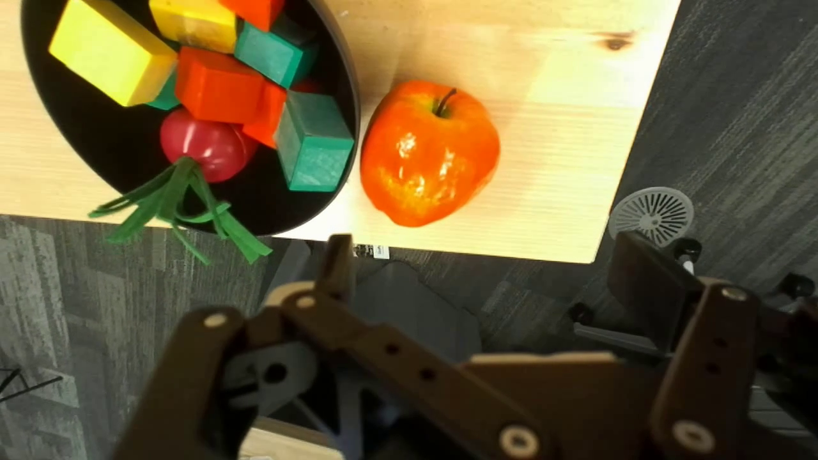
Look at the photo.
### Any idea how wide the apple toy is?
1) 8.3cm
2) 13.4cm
1

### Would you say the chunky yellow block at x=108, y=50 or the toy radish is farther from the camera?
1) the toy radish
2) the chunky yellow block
1

